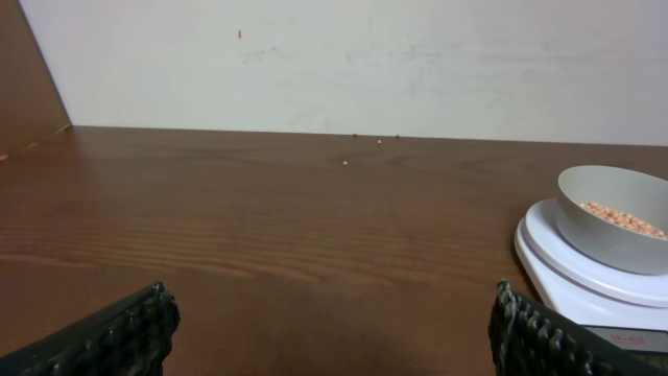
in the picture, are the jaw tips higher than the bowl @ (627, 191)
No.
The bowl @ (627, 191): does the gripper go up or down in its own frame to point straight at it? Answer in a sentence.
In the gripper frame, pointing straight at the bowl @ (627, 191) requires the gripper to move down.
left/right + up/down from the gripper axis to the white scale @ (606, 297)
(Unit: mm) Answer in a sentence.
It's 220 mm to the right and 127 mm down in the gripper's frame.
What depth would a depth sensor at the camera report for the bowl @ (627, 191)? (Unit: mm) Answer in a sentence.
The camera is 333 mm from the bowl.
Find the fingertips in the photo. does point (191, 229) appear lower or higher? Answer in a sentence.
Point (191, 229) is higher in the photo.
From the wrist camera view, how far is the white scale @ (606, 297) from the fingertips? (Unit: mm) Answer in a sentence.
I'd put it at 288 mm.
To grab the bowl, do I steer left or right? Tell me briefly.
Right, no doubt.
